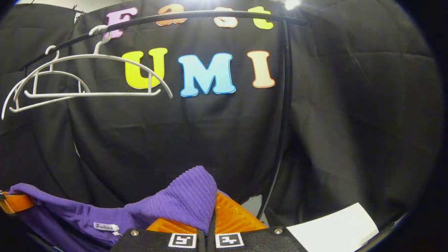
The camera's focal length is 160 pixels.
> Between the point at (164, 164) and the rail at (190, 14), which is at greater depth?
The point at (164, 164).
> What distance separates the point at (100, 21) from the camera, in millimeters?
Its depth is about 776 mm.
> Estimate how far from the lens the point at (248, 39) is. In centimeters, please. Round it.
Maybe 108 cm.
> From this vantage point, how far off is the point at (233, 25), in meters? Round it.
I'd say 1.04 m.
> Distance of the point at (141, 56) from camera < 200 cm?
Yep
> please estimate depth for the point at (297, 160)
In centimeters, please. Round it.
Approximately 111 cm.
